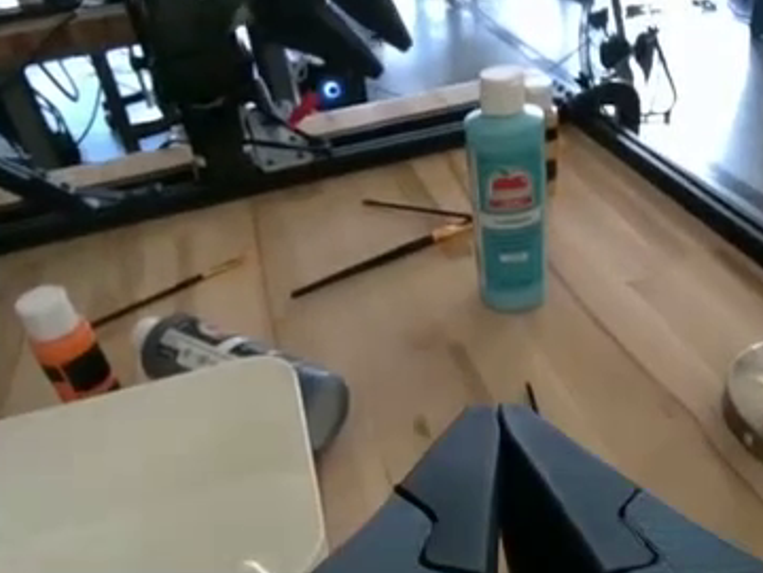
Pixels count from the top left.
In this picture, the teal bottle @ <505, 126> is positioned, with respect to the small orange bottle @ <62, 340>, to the right.
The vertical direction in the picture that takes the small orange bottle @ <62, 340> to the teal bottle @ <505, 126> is up.
